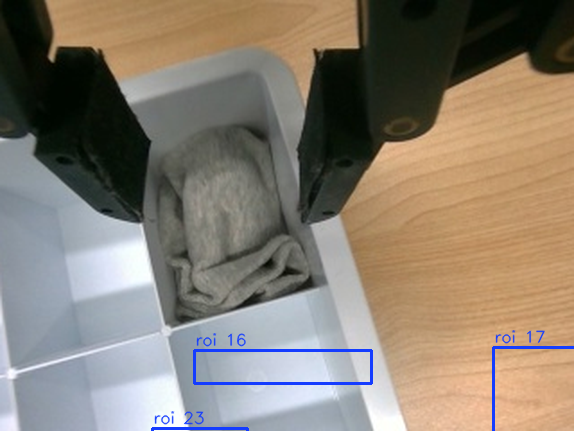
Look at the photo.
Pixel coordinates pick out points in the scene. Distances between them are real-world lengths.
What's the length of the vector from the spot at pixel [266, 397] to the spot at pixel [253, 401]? Around 0.3 inches.
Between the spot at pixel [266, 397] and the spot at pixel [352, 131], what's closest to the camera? It's the spot at pixel [352, 131].
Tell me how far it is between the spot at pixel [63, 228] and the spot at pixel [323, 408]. Around 6.8 inches.
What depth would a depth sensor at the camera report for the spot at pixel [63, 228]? It's about 8.3 inches away.
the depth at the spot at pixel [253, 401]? About 8.3 inches from the camera.
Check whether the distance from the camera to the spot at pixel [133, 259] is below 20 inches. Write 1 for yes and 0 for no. 1
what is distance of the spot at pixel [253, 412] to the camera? That's 8.3 inches.
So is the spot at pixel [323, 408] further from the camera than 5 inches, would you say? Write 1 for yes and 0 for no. 1
